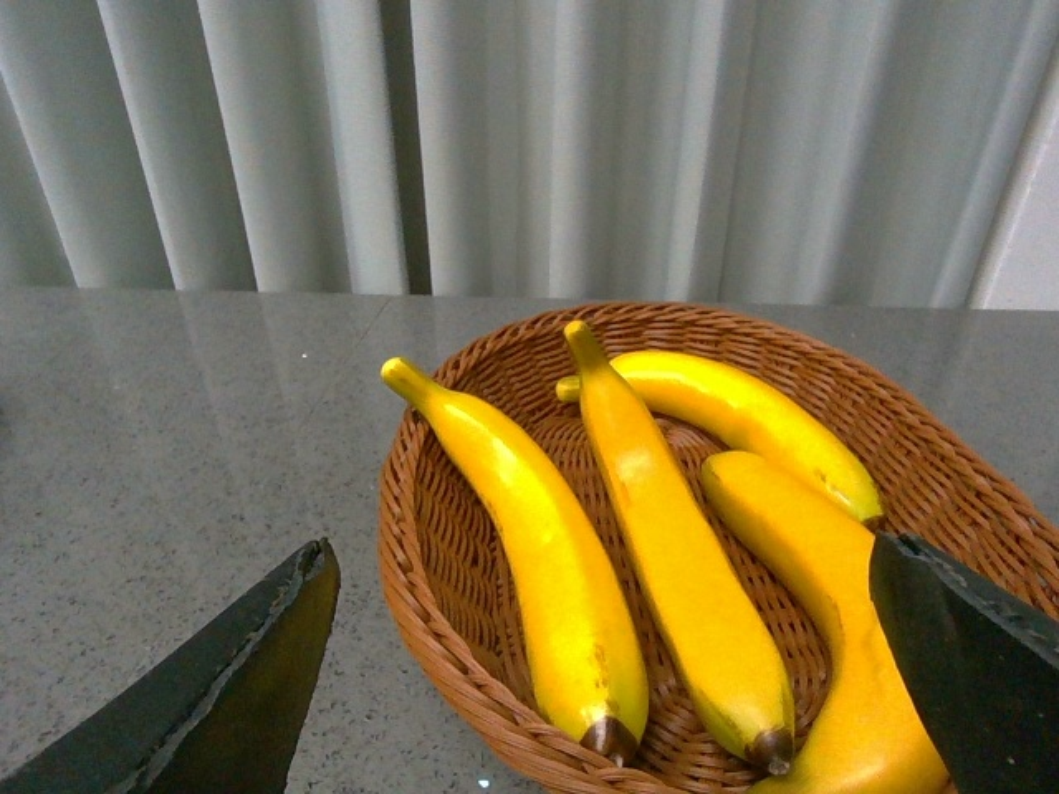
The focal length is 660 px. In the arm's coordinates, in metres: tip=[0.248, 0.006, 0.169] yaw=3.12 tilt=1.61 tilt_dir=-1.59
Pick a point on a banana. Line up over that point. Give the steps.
Banana: pixel (583, 645)
Going straight down, the gripper lands: below the image
Error right in the image ≈ 0.007 m
Error up in the image ≈ 0.079 m
Image right, in the arm's axes = (cos(yaw), sin(yaw)) = (cos(3.12), sin(3.12)) = (-1.000, 0.022)
Image up, in the arm's axes = (-sin(yaw), cos(yaw)) = (-0.022, -1.000)
Move = error right · image right + error up · image up = 0.007 · (-1.000, 0.022) + 0.079 · (-0.022, -1.000) = (-0.009, -0.079) m
Goal = tip + move = (0.248, 0.006) + (-0.009, -0.079) = (0.239, -0.073) m
Length of the move = √((-0.009)² + (-0.079)²) = 0.080 m
Lined up already (within 0.02 m)? 0.080 ≥ 0.02, so no
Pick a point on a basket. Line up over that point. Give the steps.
Basket: pixel (447, 579)
Going straight down, the gripper lands: below the image
Error right in the image ≈ -0.044 m
Error up in the image ≈ 0.123 m
Image right, in the arm's axes = (cos(yaw), sin(yaw)) = (cos(3.12), sin(3.12)) = (-1.000, 0.022)
Image up, in the arm's axes = (-sin(yaw), cos(yaw)) = (-0.022, -1.000)
Move = error right · image right + error up · image up = -0.044 · (-1.000, 0.022) + 0.123 · (-0.022, -1.000) = (0.041, -0.124) m
Goal = tip + move = (0.248, 0.006) + (0.041, -0.124) = (0.289, -0.118) m
Length of the move = √(0.041² + (-0.124)²) = 0.131 m
Lined up already (within 0.02 m)? 0.131 ≥ 0.02, so no
